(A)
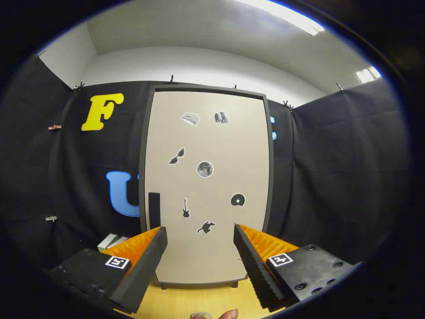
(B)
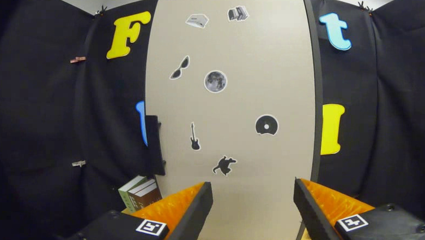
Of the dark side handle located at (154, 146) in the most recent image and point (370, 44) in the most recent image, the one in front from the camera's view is the dark side handle located at (154, 146) in the most recent image.
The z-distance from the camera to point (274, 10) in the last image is 27.7 cm.
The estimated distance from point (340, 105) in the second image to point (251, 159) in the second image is 78.7 cm.
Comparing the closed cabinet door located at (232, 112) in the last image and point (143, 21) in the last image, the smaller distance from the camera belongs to the closed cabinet door located at (232, 112) in the last image.
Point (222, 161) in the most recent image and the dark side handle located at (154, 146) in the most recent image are 14.7 cm apart.
